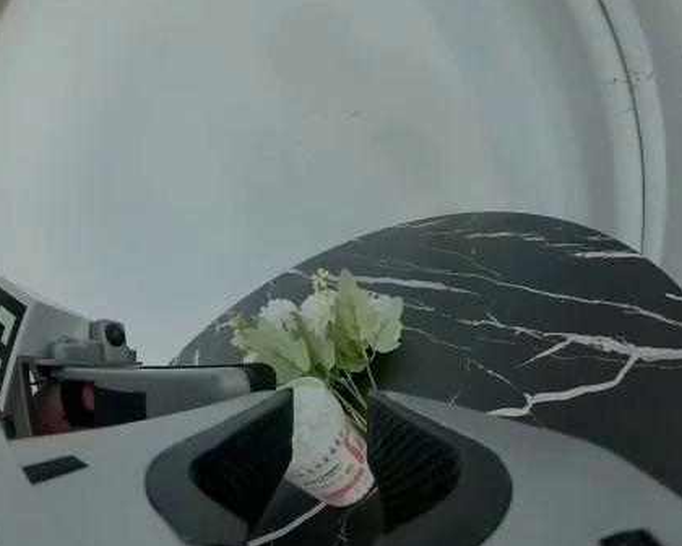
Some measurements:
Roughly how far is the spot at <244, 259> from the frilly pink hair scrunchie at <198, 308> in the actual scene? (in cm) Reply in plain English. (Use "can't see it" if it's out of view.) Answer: can't see it
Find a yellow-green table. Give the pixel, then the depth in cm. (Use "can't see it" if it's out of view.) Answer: can't see it
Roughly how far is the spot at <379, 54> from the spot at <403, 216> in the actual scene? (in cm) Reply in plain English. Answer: Roughly 40.4 centimeters.
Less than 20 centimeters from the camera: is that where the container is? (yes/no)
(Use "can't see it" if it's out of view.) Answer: Yes.
